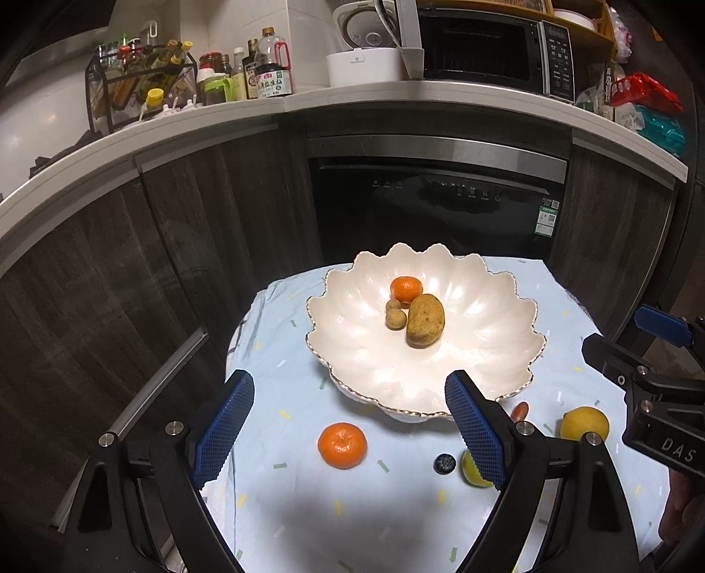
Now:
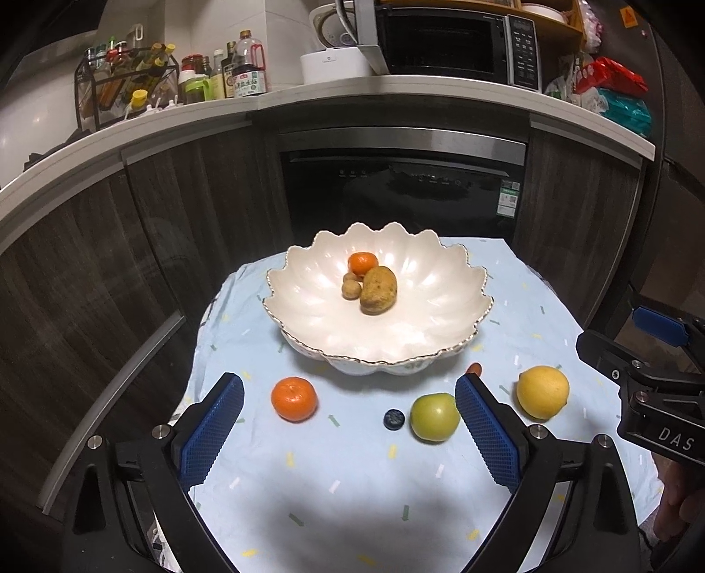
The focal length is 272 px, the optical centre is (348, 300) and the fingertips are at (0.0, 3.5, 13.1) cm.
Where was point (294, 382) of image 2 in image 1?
[344, 430]
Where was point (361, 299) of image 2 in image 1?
[407, 330]
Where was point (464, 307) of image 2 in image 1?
[514, 343]
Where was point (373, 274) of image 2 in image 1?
[421, 304]
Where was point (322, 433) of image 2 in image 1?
[371, 480]
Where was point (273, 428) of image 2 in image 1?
[319, 474]
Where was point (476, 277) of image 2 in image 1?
[527, 310]
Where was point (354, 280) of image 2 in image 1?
[399, 309]
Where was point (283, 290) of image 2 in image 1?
[324, 322]
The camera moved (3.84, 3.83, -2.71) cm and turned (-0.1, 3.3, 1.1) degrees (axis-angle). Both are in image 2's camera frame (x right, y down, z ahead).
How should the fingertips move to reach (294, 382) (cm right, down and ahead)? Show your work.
Same point in image 1: (344, 430)
Lens distortion: too large to triangulate
Estimated depth ≈ 25.5 cm
Right of the camera ≈ -5.4 cm
Down from the camera ≈ 8.1 cm
From the fingertips = (right, down, depth) - fingertips = (-5.4, 8.1, 25.5) - (0.0, 3.5, 13.1) = (-5.4, 4.6, 12.4) cm
Is that point where the fingertips would close? no
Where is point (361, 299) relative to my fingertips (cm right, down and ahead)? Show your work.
Same point in image 1: (407, 330)
Lens distortion: too large to triangulate
Estimated depth ≈ 35.8 cm
Right of the camera = (x - centre x) × depth / focal length = (361 - 348) × 35.8 / 272 = 1.7 cm
Down from the camera = (y - centre y) × depth / focal length = (299 - 300) × 35.8 / 272 = -0.1 cm
From the fingertips = (right, down, depth) - fingertips = (1.7, -0.1, 35.8) - (0.0, 3.5, 13.1) = (1.7, -3.6, 22.7) cm
Is that point where the fingertips would close? no
